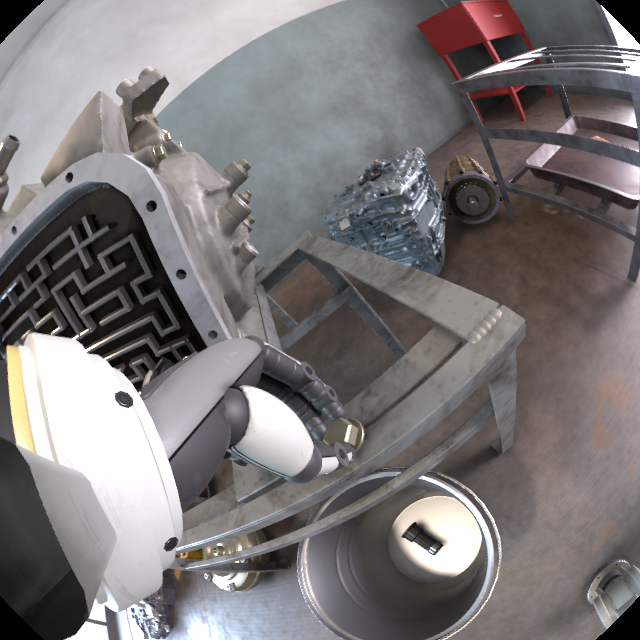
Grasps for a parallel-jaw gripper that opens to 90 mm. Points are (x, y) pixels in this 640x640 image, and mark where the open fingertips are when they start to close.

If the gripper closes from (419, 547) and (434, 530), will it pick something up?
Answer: Yes

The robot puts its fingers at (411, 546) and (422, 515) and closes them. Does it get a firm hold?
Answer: Yes

